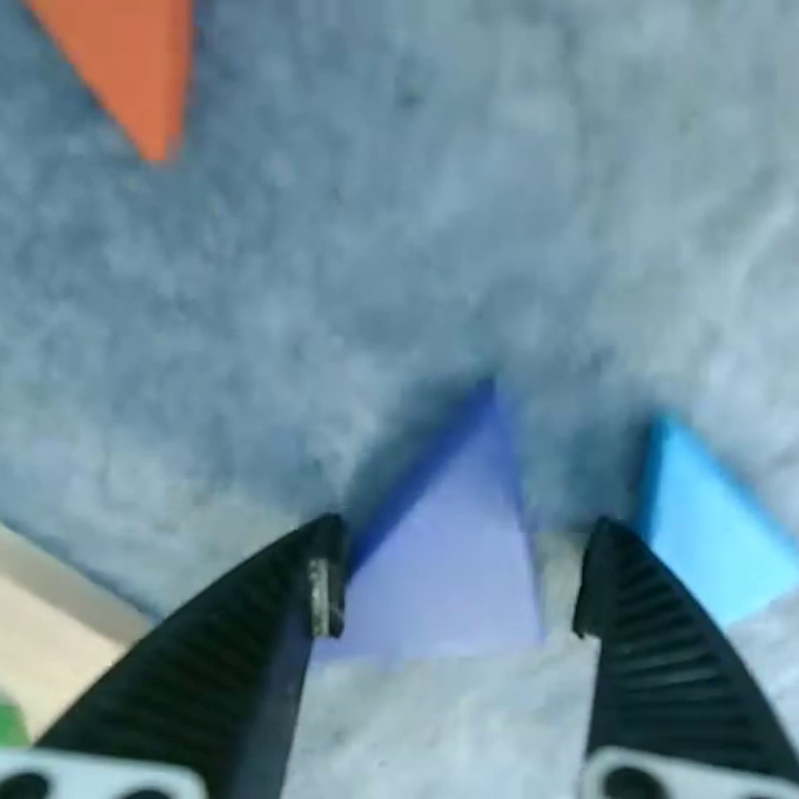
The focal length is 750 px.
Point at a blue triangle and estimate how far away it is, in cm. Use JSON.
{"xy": [701, 523], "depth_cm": 11.1}
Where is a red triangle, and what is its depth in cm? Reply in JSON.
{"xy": [129, 49], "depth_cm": 8.6}
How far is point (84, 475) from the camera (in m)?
0.122
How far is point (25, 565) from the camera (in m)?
0.127
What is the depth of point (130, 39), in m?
0.085
